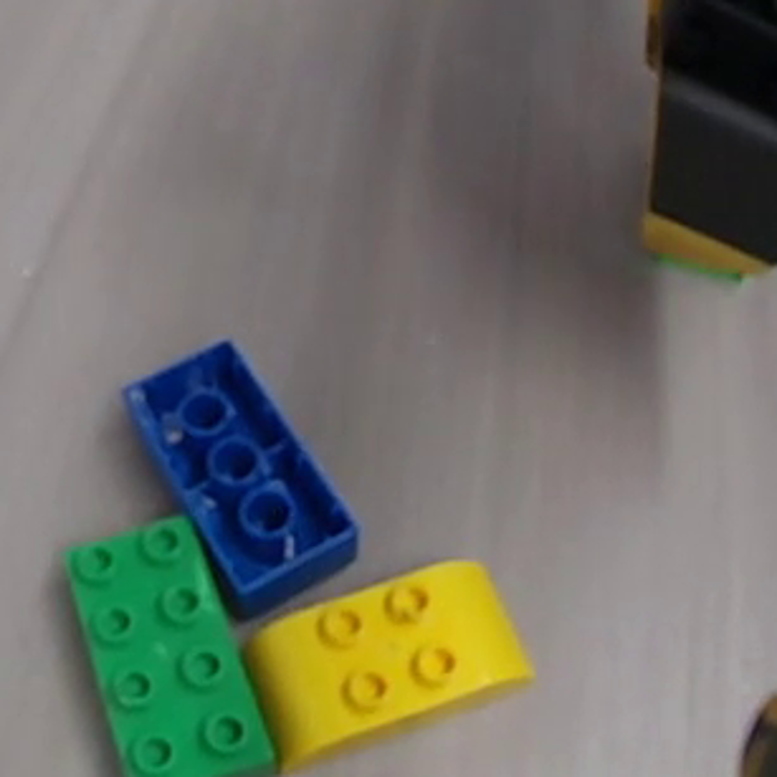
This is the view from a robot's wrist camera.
In this image, is the blue brick at <272, 520> narrower than 7cm? Yes or no?
Yes.
distance the green brick at <188, 730> and the yellow brick at <398, 654>
A rough figure will do.
5cm.
What distance separates the yellow brick at <398, 654> from the camera? A rough figure will do.
22cm.
When you look at this picture and think about how far things are from the camera, which would you say is nearer, the blue brick at <272, 520> or the green brick at <188, 730>?
The green brick.
